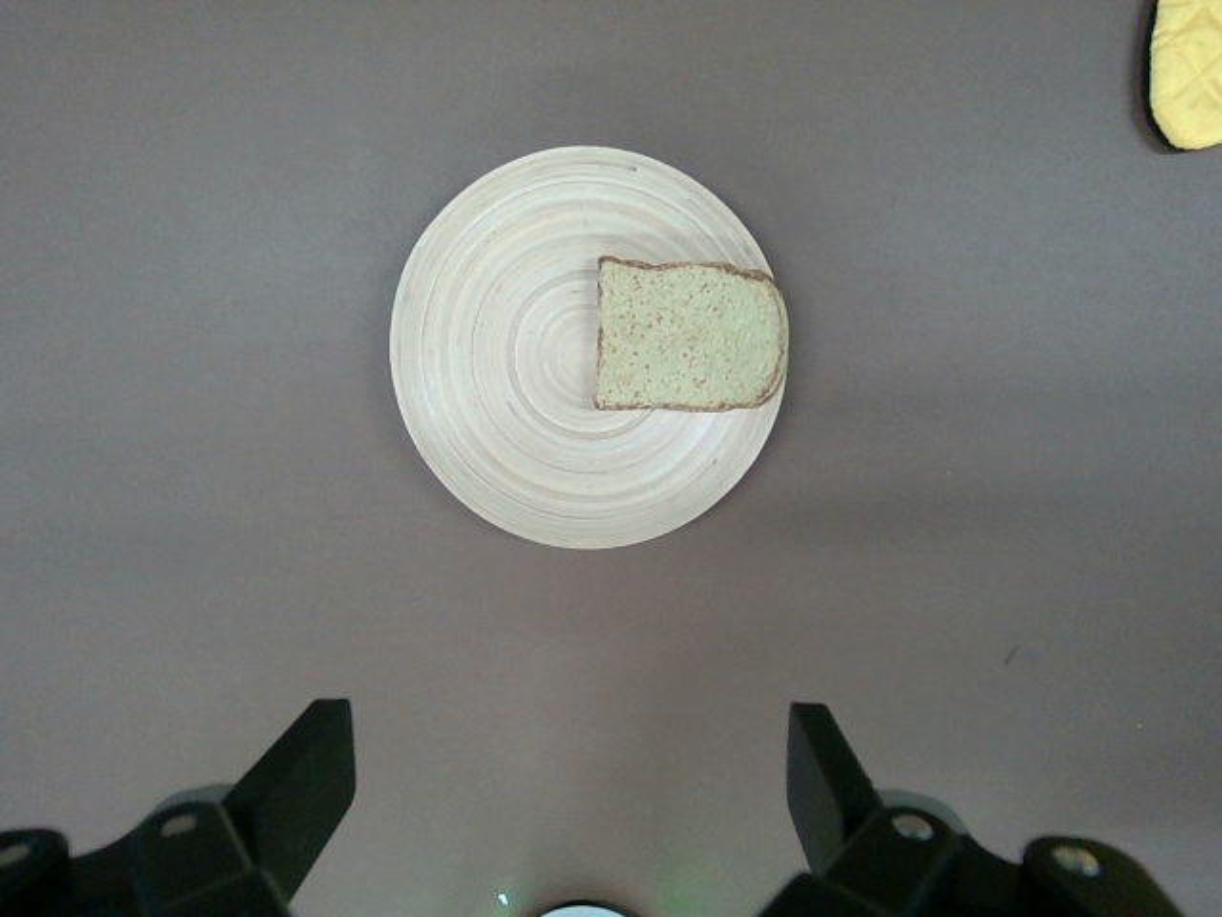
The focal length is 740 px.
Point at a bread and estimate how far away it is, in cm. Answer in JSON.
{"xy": [694, 335], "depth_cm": 55.0}
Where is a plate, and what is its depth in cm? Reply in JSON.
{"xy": [493, 319], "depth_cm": 57.8}
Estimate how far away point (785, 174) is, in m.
0.569
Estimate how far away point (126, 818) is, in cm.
69.2
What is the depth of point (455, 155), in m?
0.572
